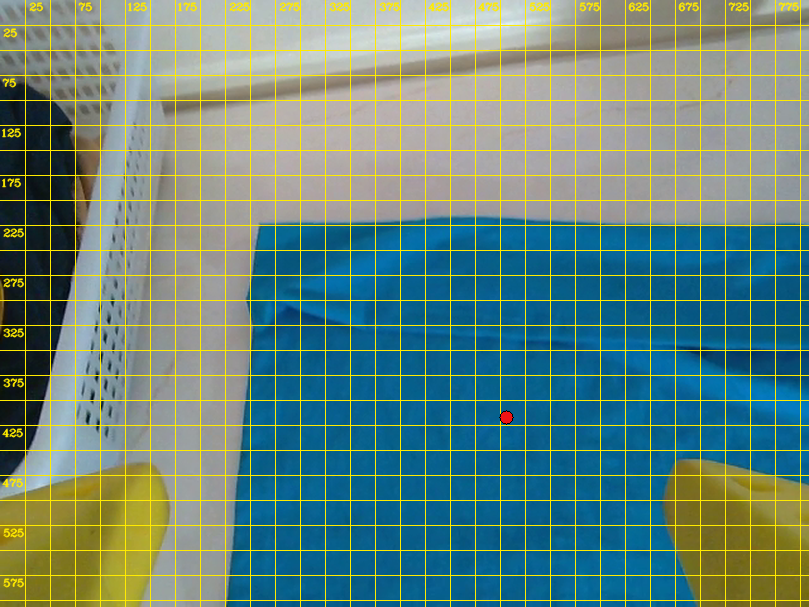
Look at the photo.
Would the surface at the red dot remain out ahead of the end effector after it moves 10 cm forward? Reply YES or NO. YES.
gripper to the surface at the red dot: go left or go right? right
